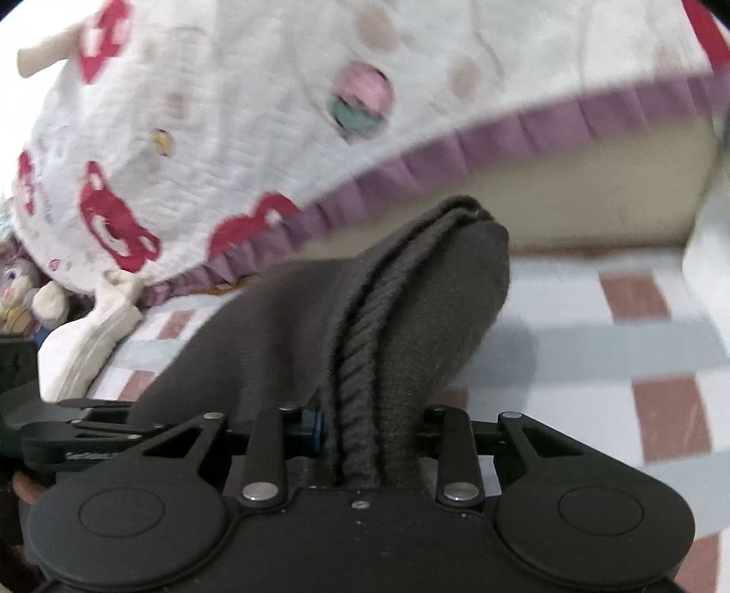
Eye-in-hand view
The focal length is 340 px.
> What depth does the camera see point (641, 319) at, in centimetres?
About 23.6 centimetres
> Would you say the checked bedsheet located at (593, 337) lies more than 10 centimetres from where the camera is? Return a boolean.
True
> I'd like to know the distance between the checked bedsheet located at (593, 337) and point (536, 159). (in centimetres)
About 18.2 centimetres
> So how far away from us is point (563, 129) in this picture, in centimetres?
About 23.3 centimetres
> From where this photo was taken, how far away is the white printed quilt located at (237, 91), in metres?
About 0.307 metres
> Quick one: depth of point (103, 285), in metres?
About 0.542 metres
